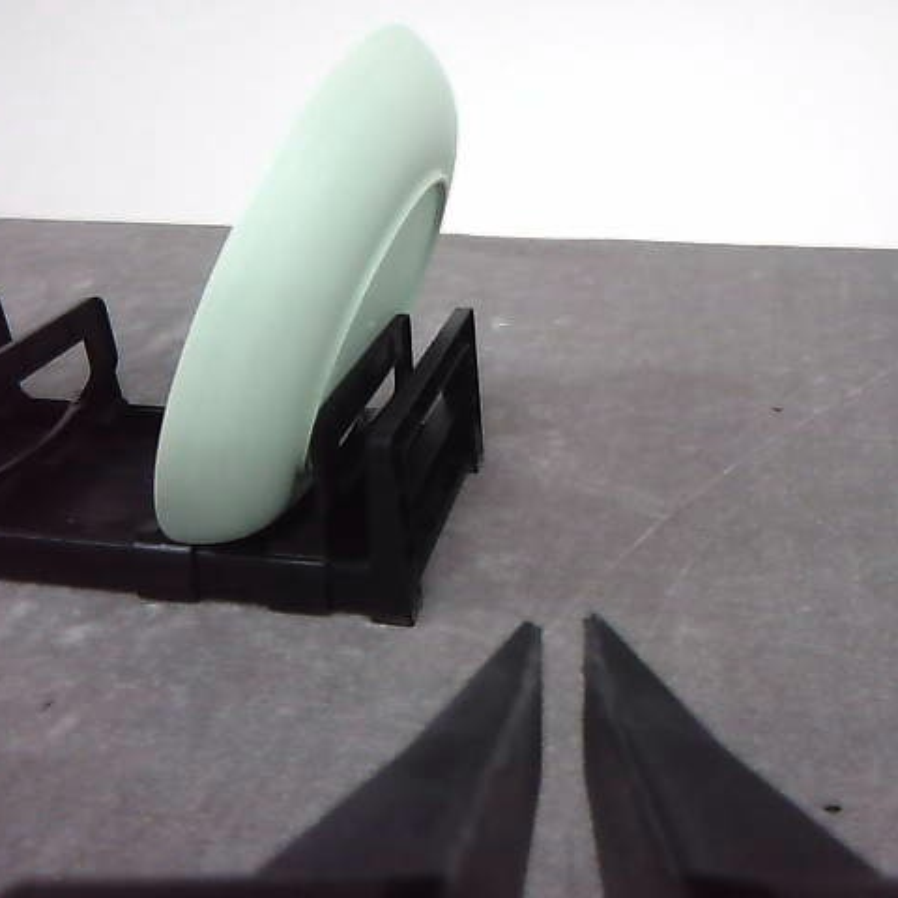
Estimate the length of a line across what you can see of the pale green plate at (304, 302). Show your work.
Real size: about 17.6 cm
Edge pixels: (163, 533), (440, 67)
Apparent size = sqrt((440 - 163)^2 + (533 - 67)^2) = 542 px
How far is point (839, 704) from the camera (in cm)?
27.8
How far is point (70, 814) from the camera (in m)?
0.242
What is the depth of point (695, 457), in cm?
41.1
